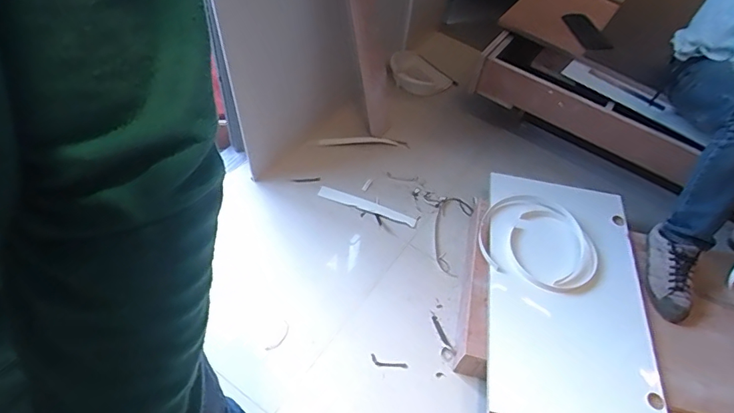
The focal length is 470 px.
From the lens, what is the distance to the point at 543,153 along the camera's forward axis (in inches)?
64.58

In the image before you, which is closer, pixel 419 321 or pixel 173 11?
pixel 173 11

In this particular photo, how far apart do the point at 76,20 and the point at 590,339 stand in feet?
3.779

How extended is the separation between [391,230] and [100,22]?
4.077ft

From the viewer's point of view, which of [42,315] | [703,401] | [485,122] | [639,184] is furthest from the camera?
[485,122]

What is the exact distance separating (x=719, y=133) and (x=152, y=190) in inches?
46.67

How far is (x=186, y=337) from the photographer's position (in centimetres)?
25.3

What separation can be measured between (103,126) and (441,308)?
110.7cm

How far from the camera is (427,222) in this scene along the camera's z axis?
143.5 centimetres

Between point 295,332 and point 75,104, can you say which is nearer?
point 75,104

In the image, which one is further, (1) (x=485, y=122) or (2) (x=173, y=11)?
(1) (x=485, y=122)

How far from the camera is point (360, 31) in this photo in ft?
4.584

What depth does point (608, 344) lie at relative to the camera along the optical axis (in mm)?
1064

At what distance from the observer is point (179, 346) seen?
24.7cm

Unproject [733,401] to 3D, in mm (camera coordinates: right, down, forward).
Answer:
(786, 418, 1009)

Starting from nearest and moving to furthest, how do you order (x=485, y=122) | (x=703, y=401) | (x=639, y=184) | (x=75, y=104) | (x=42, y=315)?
(x=75, y=104) < (x=42, y=315) < (x=703, y=401) < (x=639, y=184) < (x=485, y=122)

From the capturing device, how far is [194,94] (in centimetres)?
22.9

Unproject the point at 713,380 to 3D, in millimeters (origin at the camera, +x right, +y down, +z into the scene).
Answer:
(758, 380, 1032)

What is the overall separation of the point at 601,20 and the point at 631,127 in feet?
1.275

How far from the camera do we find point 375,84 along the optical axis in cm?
153.9

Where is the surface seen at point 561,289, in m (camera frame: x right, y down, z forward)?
(0.466, 0.199, 1.131)

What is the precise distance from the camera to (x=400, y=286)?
1.313 meters

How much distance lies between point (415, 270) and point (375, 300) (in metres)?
0.144
